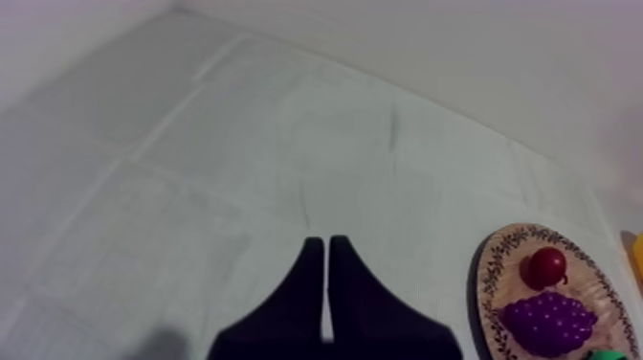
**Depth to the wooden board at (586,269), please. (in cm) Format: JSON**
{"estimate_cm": 42.8}

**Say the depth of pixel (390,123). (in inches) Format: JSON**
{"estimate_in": 22.0}

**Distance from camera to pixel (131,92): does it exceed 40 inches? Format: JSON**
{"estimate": false}

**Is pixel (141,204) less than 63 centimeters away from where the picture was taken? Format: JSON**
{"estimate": true}

